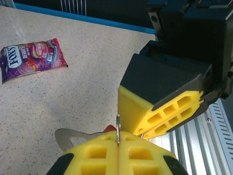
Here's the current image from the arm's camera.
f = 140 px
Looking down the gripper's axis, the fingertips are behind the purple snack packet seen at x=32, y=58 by 29.5 centimetres.
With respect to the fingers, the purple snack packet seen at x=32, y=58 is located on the left.
